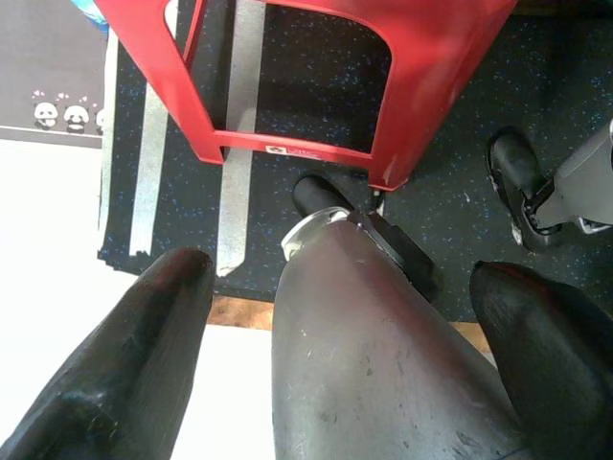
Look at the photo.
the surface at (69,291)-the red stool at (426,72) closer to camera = the red stool at (426,72)
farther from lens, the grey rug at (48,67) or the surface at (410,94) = the grey rug at (48,67)
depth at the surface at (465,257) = 25 inches
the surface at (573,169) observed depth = 15 inches
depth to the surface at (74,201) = 30 inches
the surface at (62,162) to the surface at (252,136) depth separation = 11 inches
